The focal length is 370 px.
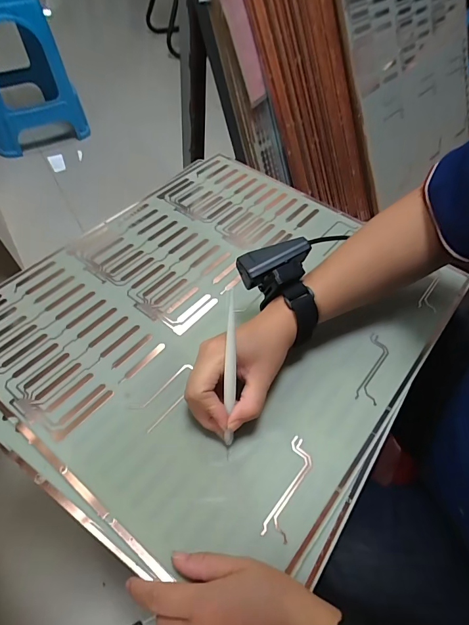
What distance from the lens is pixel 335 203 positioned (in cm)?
79.5

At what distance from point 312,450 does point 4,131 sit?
5.096ft

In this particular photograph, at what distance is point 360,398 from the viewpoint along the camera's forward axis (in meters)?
0.367

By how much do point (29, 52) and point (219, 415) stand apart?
65.46 inches

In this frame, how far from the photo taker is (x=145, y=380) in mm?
368

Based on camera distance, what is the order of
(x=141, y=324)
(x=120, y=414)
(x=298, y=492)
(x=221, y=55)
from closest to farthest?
(x=298, y=492) → (x=120, y=414) → (x=141, y=324) → (x=221, y=55)

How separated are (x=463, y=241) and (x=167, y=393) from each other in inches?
12.19

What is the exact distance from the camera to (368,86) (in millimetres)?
689

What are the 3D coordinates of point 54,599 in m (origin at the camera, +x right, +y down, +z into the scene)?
(-0.304, 0.486, 0.575)

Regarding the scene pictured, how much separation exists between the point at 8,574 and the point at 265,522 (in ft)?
1.830

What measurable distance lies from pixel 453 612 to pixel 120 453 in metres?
0.316

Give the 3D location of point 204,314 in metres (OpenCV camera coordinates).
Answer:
(-0.035, 0.004, 0.427)

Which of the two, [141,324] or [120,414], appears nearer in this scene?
[120,414]

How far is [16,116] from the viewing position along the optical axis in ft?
4.556

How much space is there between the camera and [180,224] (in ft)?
1.717

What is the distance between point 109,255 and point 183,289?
11.1 centimetres

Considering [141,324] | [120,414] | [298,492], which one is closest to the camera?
[298,492]

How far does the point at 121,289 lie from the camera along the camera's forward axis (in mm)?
442

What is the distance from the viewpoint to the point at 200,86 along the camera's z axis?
789mm

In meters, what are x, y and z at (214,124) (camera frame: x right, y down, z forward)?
(-0.055, -0.499, 1.040)

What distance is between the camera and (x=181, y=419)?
1.116 feet

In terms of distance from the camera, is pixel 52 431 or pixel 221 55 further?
pixel 221 55

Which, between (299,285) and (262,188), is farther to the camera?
(262,188)
